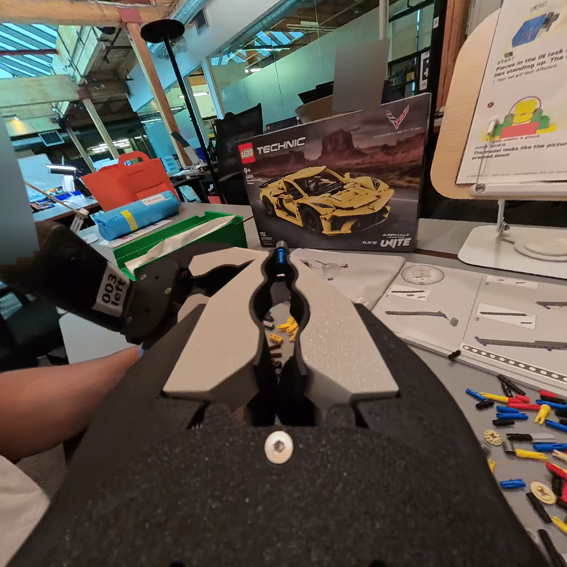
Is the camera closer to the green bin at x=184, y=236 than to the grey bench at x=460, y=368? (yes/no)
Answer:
no
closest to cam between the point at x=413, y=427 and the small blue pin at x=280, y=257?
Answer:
point at x=413, y=427
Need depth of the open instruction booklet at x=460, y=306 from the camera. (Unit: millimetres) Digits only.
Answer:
339
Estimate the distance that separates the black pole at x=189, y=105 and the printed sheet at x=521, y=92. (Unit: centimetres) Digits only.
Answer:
303.2
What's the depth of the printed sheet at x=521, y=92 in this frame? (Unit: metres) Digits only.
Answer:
0.310
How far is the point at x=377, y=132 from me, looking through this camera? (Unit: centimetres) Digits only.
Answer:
40.4
